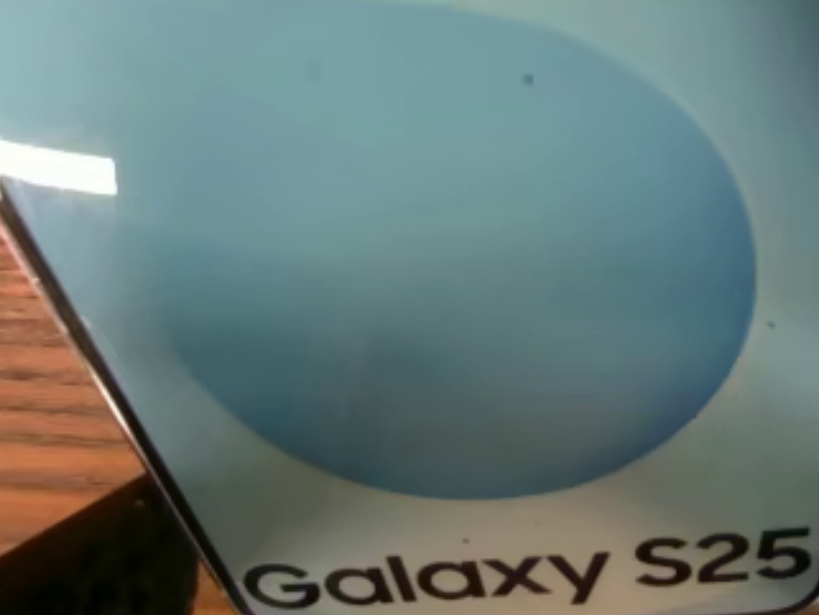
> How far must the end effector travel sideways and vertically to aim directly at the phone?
left by 0.9 cm, up by 5.8 cm
